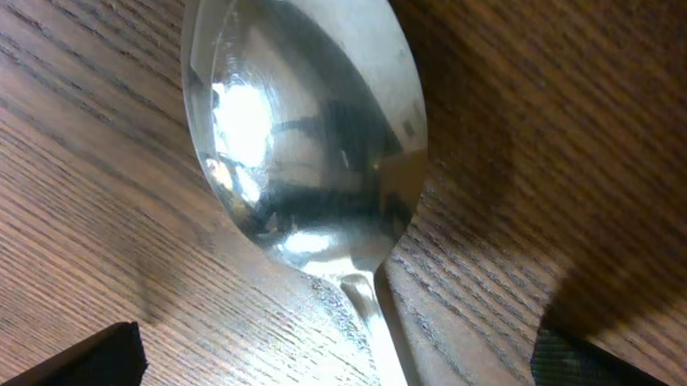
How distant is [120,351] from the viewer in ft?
0.279

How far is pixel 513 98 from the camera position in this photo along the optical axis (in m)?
0.080

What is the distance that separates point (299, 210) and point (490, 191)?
0.133ft

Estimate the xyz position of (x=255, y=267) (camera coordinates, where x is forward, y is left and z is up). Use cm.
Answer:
(9.6, 2.1, -1.7)

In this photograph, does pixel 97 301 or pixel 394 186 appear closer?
pixel 394 186

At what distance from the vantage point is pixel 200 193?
0.298ft

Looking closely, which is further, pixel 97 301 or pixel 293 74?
pixel 97 301

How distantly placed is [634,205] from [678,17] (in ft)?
0.116

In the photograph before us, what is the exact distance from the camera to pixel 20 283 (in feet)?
0.335

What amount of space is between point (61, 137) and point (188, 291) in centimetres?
4.5

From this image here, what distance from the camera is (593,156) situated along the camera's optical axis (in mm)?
82

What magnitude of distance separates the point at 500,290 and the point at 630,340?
0.111 ft

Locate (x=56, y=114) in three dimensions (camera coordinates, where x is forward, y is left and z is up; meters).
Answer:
(0.086, 0.062, 0.017)

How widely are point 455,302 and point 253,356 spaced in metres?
0.053

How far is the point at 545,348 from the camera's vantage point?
0.091m

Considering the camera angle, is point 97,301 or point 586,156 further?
point 97,301

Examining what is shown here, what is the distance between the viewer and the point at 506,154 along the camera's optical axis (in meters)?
0.083

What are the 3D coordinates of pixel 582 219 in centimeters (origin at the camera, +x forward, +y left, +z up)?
(8.7, -5.0, -0.5)

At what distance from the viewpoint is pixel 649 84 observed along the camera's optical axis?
0.253 ft

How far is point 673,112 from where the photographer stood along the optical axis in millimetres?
79
